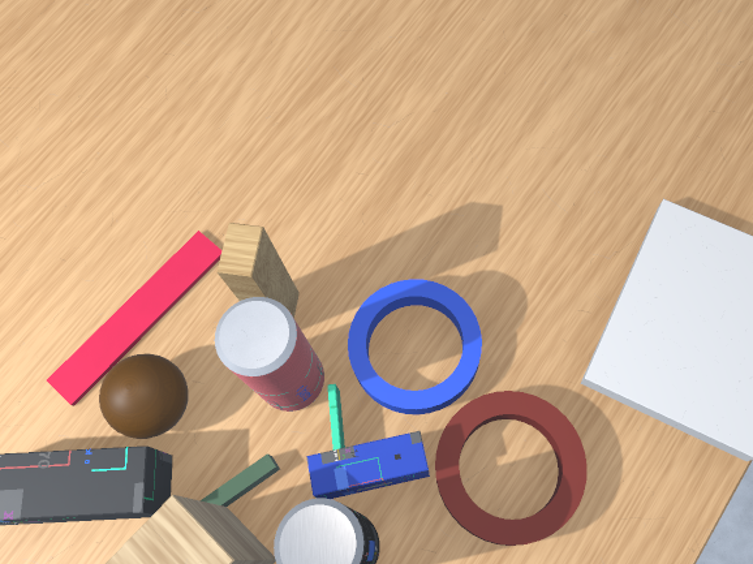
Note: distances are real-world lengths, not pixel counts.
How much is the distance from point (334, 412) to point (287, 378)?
7.6 centimetres

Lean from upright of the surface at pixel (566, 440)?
89°

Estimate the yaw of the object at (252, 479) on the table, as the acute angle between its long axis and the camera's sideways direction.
34°

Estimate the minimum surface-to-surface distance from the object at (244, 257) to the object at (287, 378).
1.1 centimetres

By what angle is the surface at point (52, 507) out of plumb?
90°

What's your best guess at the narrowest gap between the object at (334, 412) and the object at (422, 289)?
1.6 centimetres

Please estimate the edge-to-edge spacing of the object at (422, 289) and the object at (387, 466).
2.0 centimetres

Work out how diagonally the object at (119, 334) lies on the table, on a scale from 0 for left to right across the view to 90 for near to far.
48°

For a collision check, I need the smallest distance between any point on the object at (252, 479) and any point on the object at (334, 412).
4.5 centimetres

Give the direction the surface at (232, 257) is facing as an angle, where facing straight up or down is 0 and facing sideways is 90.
0°

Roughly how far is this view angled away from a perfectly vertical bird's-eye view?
20°

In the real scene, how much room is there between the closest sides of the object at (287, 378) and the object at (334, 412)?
0.7 centimetres

